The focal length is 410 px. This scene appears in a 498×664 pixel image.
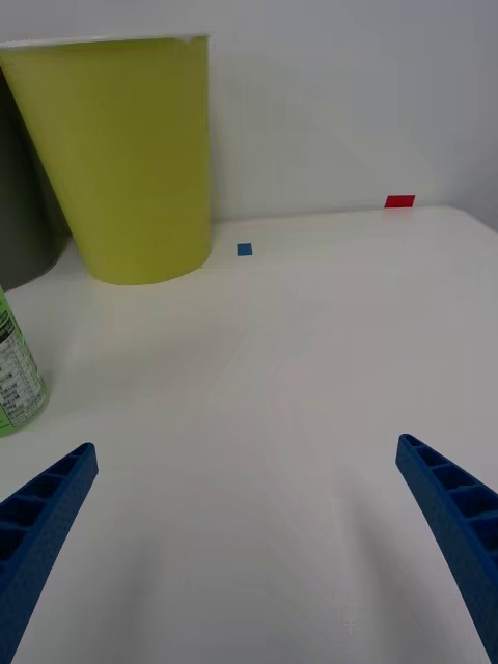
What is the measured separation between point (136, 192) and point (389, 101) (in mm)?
363

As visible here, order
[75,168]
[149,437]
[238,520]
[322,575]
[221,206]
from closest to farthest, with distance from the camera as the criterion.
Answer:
1. [322,575]
2. [238,520]
3. [149,437]
4. [75,168]
5. [221,206]

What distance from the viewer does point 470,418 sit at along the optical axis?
0.919ft

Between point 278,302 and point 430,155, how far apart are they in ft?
1.175

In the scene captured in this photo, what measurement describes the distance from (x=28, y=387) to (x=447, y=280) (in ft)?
1.353

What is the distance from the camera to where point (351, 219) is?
23.36 inches

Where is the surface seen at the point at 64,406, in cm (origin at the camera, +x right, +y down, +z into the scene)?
(-13.7, 5.4, 30.9)

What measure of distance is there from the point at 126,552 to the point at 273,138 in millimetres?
511

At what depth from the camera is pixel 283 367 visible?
33.4 cm

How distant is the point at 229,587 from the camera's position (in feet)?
0.658

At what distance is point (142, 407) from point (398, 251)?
36.5 centimetres

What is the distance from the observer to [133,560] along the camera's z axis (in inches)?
8.40

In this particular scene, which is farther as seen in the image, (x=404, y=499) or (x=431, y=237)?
(x=431, y=237)

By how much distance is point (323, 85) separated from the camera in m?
0.509

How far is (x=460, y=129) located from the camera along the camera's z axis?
0.556 meters

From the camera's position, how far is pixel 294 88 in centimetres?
50.9

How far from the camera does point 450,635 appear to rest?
180 millimetres

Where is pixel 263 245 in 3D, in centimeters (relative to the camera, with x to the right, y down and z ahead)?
(2.4, -11.7, 53.2)

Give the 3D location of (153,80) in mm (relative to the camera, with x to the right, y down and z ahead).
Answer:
(-77, -214, 339)

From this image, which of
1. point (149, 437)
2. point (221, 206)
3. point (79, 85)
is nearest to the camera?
point (149, 437)

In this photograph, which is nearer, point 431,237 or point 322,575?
point 322,575

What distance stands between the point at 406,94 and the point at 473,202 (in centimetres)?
20.9

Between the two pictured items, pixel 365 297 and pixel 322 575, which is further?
pixel 365 297
